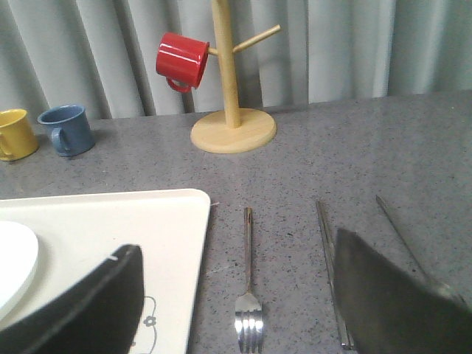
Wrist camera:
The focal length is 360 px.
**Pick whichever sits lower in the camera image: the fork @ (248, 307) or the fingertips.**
The fork @ (248, 307)

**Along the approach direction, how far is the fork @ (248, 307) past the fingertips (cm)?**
Around 17.2 cm

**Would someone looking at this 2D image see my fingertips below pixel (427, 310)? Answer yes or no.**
No

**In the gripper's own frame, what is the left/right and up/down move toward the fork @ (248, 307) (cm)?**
0.9 cm to the right; 16.7 cm down

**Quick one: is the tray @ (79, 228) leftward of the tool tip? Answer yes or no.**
Yes

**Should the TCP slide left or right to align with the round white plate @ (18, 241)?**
Left

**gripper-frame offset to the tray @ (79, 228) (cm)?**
19.6 cm to the left; 15.7 cm down; 29.7 cm forward

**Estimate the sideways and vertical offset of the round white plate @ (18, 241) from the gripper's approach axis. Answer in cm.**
25.6 cm to the left; 15.9 cm down

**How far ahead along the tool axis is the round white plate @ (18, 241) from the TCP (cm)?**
Around 27.0 cm

